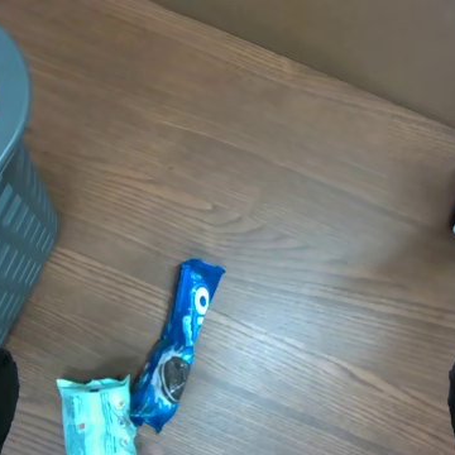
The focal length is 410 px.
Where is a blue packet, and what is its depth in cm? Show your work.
Location: (163, 379)
Opposite edges: (146, 423), (206, 263)
Size in pixels = √((206 - 146)² + (423 - 263)²) = 171 px
Real size ≈ 17.9 cm
Depth = focal length × real size / size in pixels = 410 × 17.9 / 171 = 42.9 cm
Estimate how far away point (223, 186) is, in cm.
53.1
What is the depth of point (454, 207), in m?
0.567
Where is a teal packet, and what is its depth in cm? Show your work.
Location: (95, 402)
Opposite edges: (63, 418), (128, 415)
Size in pixels = √((128 - 63)² + (418 - 415)²) = 65 px
Real size ≈ 6.6 cm
Depth = focal length × real size / size in pixels = 410 × 6.6 / 65 = 41.6 cm
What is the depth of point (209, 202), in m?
0.522
